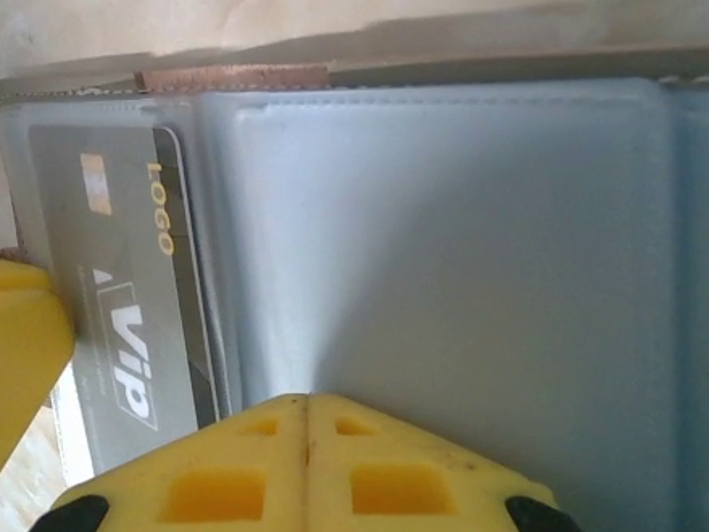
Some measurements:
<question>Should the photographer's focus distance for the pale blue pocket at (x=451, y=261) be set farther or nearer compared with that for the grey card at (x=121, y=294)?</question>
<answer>nearer</answer>
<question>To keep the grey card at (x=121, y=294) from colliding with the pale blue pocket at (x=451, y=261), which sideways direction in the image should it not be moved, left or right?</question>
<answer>right</answer>
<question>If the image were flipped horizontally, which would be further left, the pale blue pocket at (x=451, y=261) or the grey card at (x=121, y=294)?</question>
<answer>the pale blue pocket</answer>
